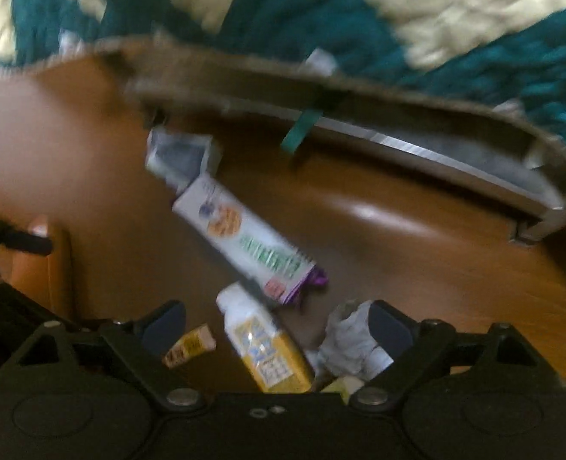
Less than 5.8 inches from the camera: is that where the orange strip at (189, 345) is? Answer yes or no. No
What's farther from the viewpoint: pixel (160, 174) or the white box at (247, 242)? Pixel (160, 174)
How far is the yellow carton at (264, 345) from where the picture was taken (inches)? ~12 inches
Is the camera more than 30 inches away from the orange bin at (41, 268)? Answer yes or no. No
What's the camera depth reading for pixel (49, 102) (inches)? ~22 inches
